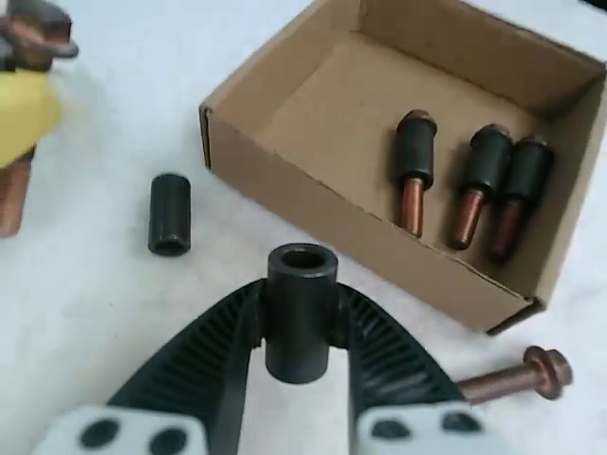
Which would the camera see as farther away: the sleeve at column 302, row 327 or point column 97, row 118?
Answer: Point column 97, row 118
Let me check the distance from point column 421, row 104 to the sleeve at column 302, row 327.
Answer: 18.4 cm
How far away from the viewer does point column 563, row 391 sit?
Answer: 18.0 cm
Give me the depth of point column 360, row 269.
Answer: 20.0 cm
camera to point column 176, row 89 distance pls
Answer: 24.6 cm
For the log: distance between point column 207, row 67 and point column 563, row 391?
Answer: 24.8 cm
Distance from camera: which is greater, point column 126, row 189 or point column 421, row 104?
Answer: Point column 421, row 104
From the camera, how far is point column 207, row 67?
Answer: 25.7 cm
